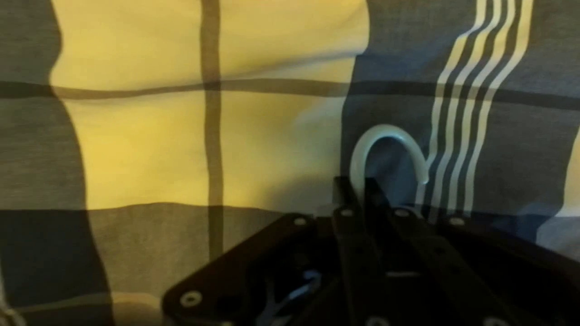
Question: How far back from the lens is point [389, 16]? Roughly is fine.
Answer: 17 centimeters

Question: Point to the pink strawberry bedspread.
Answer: This photo doesn't show any pink strawberry bedspread.

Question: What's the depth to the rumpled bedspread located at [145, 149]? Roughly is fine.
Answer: 20 centimeters

